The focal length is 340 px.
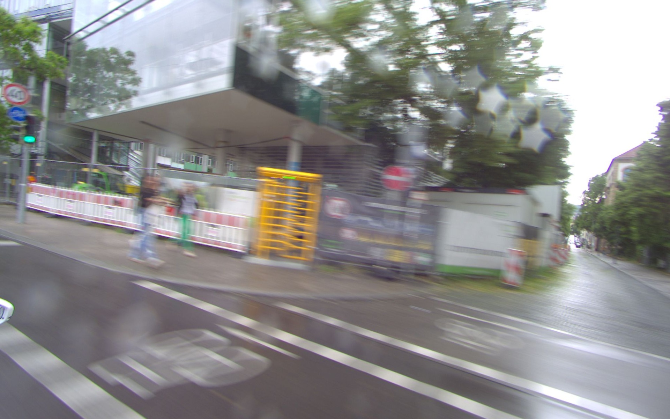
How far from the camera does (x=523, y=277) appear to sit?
11.2 m

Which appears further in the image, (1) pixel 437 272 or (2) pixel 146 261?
(1) pixel 437 272

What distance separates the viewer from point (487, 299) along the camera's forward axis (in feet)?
27.6

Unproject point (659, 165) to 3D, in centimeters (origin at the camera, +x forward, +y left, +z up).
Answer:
(2757, -2586, 410)

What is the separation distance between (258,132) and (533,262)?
12.8 m

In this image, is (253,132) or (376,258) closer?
(376,258)

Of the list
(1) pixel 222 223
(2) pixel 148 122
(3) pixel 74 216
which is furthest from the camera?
(2) pixel 148 122

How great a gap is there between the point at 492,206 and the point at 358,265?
6143 mm

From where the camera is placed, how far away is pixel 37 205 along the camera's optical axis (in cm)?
1316

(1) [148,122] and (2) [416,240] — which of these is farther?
(1) [148,122]

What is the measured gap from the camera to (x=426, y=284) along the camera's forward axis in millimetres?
8814

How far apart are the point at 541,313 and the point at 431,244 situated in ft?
9.81

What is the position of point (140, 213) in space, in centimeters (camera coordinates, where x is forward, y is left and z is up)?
(678, 385, 9)

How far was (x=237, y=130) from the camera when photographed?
16111mm

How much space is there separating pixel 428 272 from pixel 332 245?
291cm

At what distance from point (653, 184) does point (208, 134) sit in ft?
109

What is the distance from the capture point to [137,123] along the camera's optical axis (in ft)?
53.4

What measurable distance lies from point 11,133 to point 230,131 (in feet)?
50.9

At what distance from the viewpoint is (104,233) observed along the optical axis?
1045cm

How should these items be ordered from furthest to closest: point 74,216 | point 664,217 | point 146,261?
point 664,217
point 74,216
point 146,261

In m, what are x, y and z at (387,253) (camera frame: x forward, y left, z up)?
(9.32, -1.39, -0.90)

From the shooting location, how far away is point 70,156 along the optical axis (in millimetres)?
37568

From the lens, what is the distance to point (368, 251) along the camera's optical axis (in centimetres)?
930
